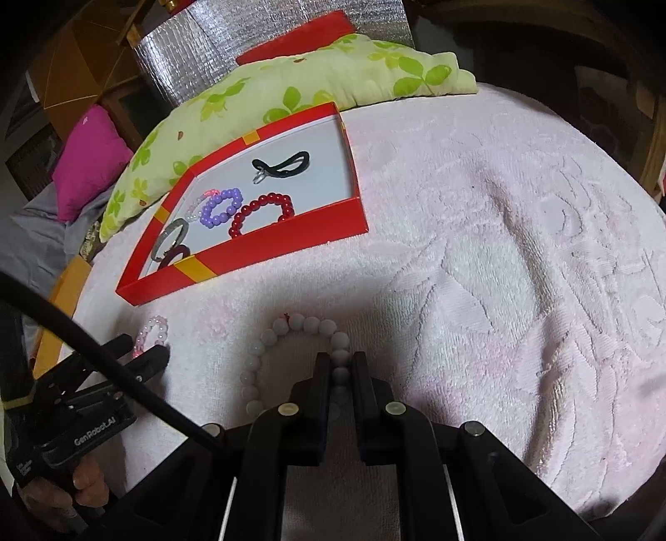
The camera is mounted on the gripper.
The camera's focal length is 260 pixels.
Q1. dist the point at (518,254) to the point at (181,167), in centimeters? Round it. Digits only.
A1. 52

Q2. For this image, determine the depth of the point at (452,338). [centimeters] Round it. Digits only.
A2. 12

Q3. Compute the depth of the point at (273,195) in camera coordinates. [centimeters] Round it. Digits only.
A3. 21

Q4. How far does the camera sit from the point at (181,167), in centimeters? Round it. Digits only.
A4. 37

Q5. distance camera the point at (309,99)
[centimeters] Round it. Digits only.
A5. 32

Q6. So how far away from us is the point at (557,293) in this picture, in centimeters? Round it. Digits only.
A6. 10

